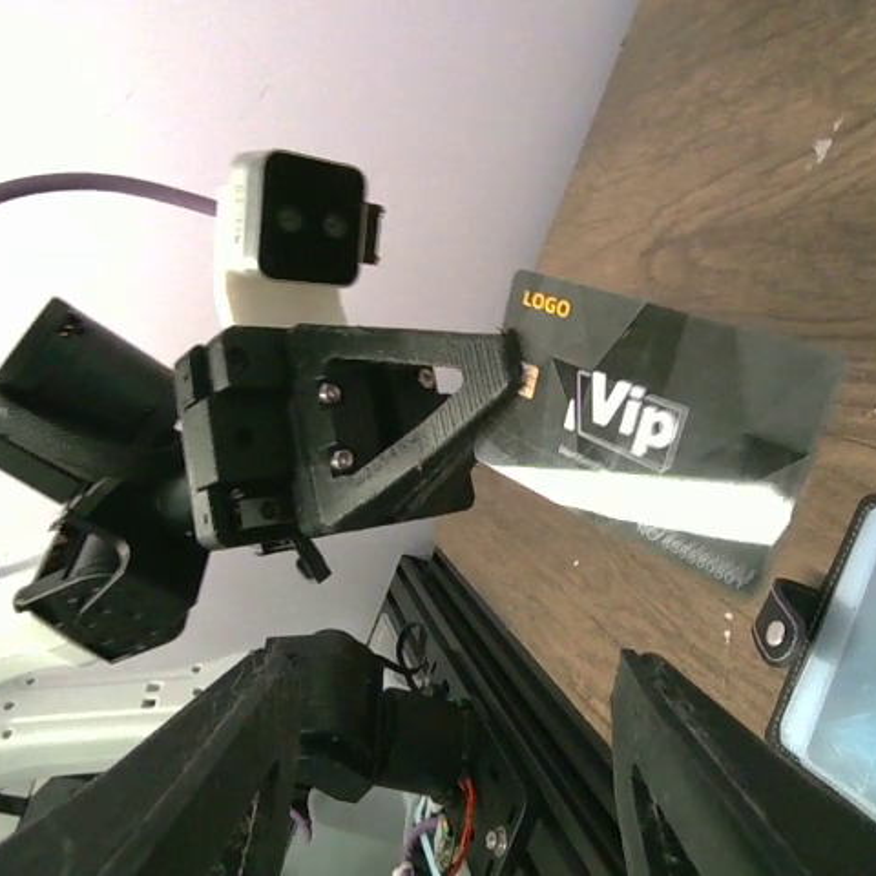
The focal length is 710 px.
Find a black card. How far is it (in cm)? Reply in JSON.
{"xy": [668, 424], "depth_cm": 15.4}
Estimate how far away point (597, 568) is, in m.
0.428
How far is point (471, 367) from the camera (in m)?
0.191
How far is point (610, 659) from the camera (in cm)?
38.7
